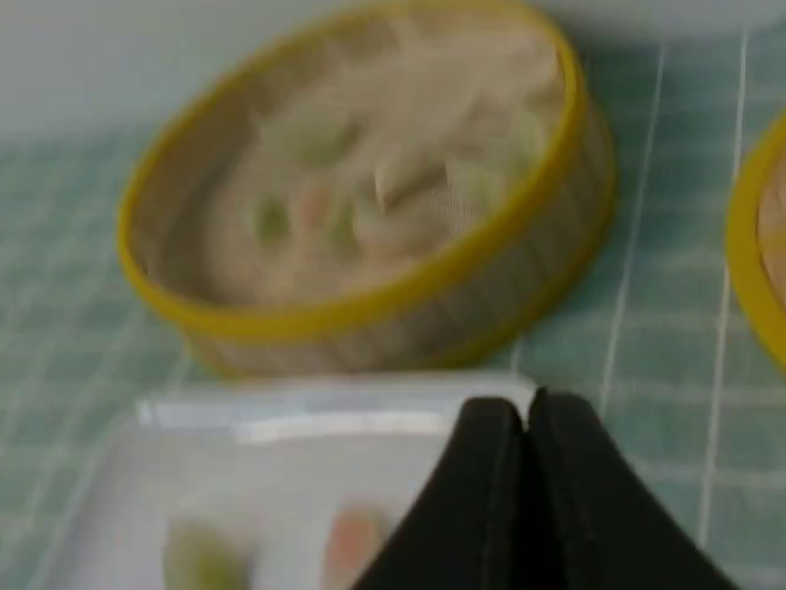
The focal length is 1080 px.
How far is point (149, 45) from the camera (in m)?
0.72
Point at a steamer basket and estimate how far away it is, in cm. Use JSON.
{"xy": [435, 318], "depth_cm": 47.9}
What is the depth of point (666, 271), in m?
0.51
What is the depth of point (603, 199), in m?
0.53
